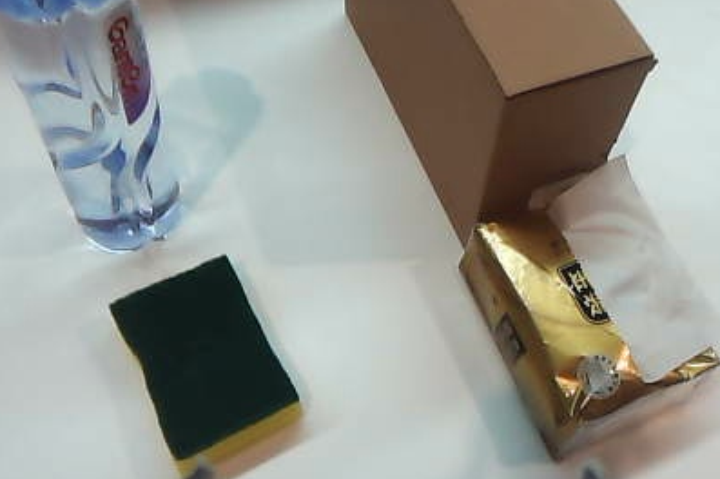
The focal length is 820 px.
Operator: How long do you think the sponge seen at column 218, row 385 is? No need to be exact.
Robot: 10 centimeters
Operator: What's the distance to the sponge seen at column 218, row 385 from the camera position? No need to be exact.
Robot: 45 centimeters
